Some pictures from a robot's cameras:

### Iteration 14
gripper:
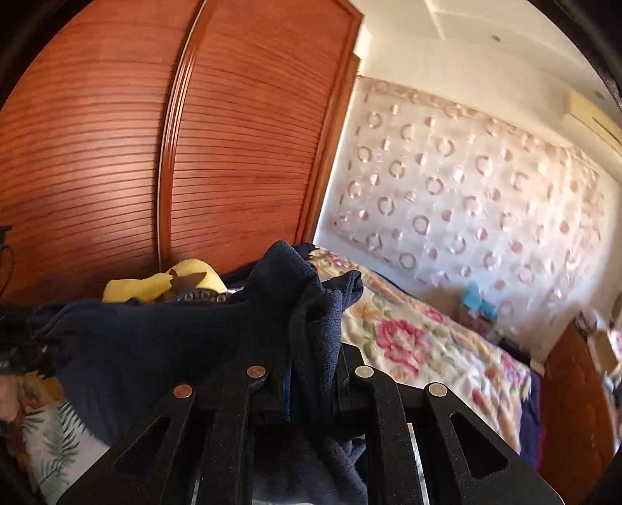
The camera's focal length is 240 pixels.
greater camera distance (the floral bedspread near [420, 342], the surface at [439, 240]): The surface at [439, 240].
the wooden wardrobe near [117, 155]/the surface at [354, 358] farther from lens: The wooden wardrobe near [117, 155].
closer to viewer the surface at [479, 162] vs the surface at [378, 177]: The surface at [479, 162].

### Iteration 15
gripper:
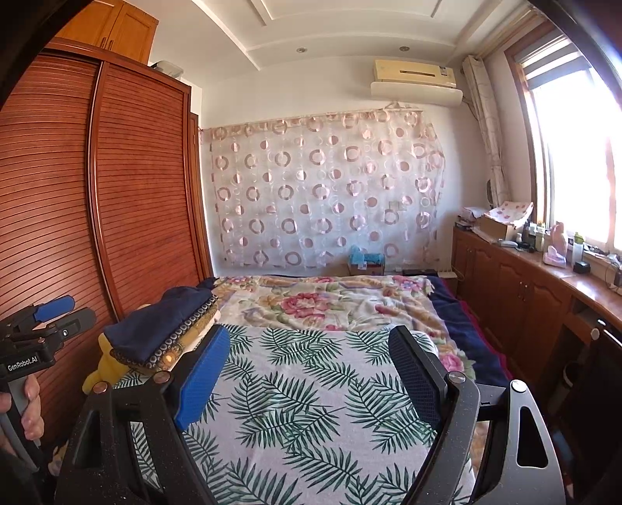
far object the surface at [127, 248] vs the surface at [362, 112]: The surface at [362, 112].
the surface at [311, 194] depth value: 2056 millimetres.
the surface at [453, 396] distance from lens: 66 millimetres.
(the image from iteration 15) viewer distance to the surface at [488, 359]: 672 millimetres.
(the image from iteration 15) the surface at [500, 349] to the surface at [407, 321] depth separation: 152 millimetres.
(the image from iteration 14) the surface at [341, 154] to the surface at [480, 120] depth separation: 702 millimetres.
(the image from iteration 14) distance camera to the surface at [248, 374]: 73 millimetres.
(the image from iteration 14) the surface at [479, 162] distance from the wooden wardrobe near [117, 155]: 1858 millimetres.
